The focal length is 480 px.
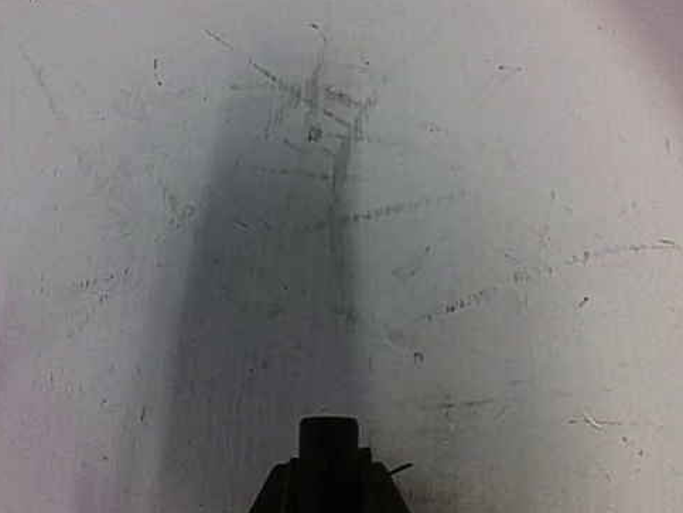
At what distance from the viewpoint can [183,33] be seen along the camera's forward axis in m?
0.15

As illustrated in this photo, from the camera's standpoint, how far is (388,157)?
0.13 m

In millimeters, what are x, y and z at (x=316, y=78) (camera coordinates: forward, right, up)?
(138, -8, 54)

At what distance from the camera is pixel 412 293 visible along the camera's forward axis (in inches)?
4.55

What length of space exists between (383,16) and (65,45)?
0.12m

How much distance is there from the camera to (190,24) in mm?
150

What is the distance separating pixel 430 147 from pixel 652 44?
4.00 inches

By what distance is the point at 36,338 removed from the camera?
4.55 inches

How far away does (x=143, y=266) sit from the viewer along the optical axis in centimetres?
12.1

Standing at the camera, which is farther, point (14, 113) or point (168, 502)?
point (14, 113)

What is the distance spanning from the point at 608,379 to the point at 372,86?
104mm

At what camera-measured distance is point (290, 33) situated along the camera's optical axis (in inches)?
5.71

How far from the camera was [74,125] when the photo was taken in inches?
5.47

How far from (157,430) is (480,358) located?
0.08 meters

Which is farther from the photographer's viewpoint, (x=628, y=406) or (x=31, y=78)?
(x=31, y=78)

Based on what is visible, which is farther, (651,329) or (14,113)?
(14,113)

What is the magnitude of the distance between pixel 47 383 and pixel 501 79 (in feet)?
0.52

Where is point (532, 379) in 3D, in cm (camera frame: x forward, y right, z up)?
(10.7, 4.6, -3.0)

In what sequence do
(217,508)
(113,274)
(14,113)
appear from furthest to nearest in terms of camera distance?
(14,113), (113,274), (217,508)

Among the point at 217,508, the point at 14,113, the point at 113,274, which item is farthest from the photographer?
the point at 14,113

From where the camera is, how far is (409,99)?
13.4 centimetres

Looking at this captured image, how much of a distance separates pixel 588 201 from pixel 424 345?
61 mm

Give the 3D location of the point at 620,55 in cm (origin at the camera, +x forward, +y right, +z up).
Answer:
(13.7, 9.7, 6.8)
